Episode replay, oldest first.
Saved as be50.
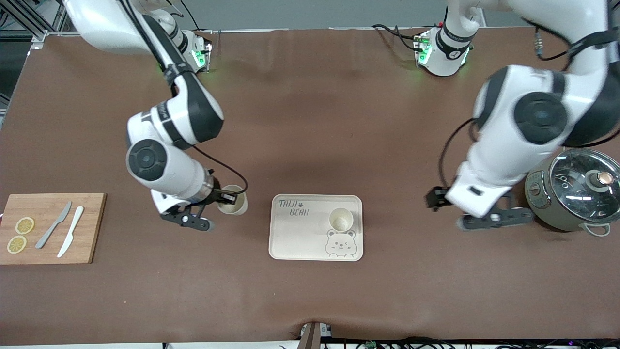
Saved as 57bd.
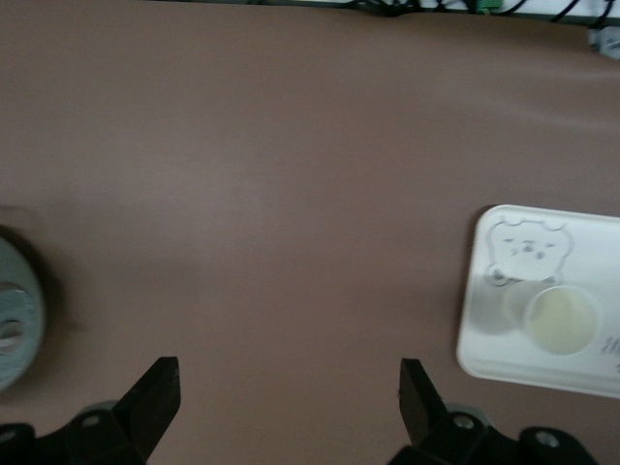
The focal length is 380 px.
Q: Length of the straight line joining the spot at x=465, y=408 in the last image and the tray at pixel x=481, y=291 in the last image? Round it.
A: approx. 0.16 m
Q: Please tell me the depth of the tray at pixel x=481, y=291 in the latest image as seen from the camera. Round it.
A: approx. 0.48 m
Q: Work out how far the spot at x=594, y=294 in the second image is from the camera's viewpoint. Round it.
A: approx. 0.47 m
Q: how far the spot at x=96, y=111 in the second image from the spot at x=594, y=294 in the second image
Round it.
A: approx. 0.70 m
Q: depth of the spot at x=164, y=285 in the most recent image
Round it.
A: approx. 0.52 m
